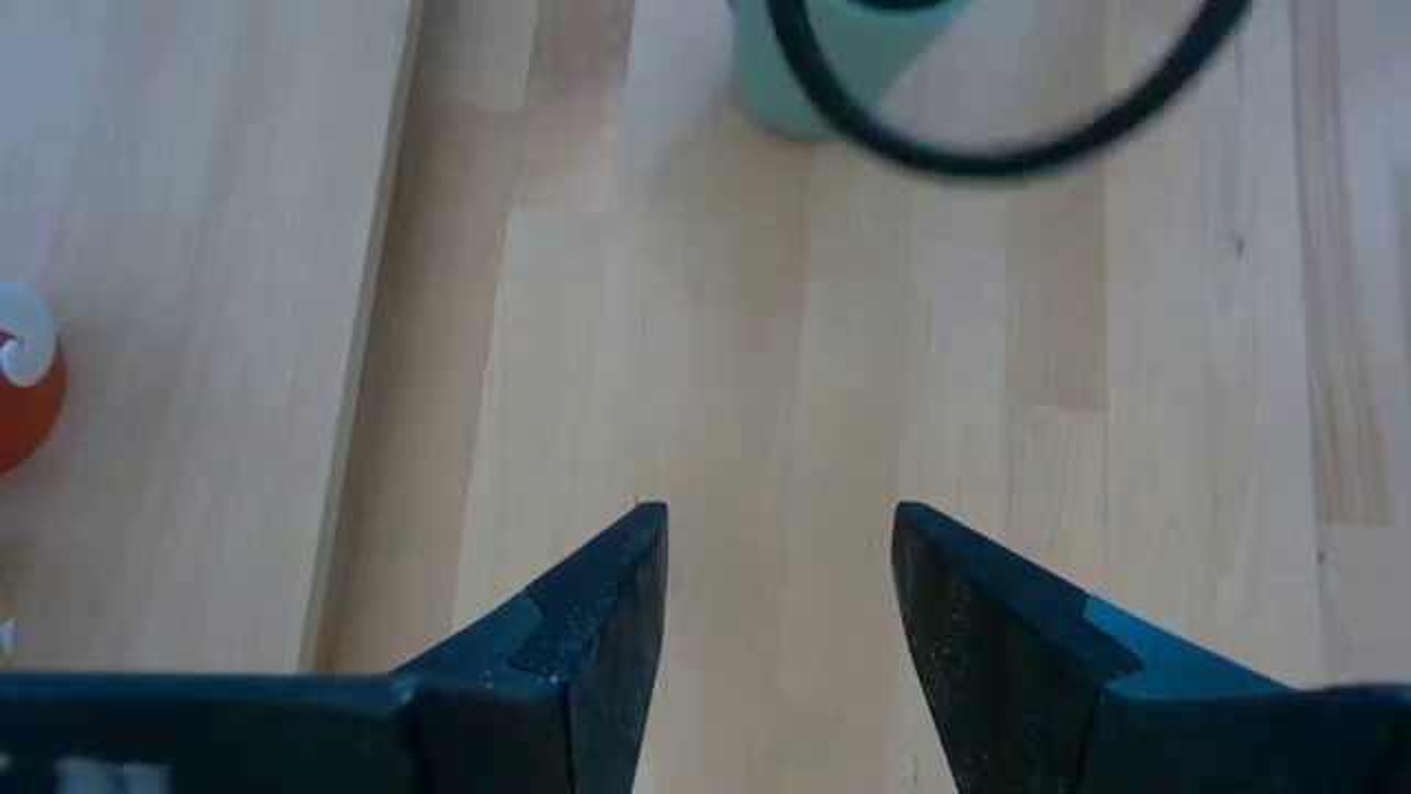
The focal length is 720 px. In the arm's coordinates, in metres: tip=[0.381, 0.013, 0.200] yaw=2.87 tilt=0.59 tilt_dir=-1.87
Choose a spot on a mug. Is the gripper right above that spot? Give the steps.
Mug: pixel (36, 398)
Going straight down, the gripper lands at: (730, 560)
Gap right in the picture ≈ -0.250 m
Gap up in the picture ≈ 0.057 m
Picture right, in the arm's axes = (cos(yaw), sin(yaw)) = (cos(2.87), sin(2.87)) = (-0.963, 0.268)
Picture up, in the arm's axes = (-sin(yaw), cos(yaw)) = (-0.268, -0.963)
Move = gap right × picture right + gap up × picture up = -0.250 × (-0.963, 0.268) + 0.057 × (-0.268, -0.963) = (0.225, -0.122) m
Goal = tip + move = (0.381, 0.013) + (0.225, -0.122) = (0.606, -0.109) m
Length of the move = √(0.225² + (-0.122)²) = 0.256 m
Lined up (within 0.02 m)? 0.256 ≥ 0.02, so no
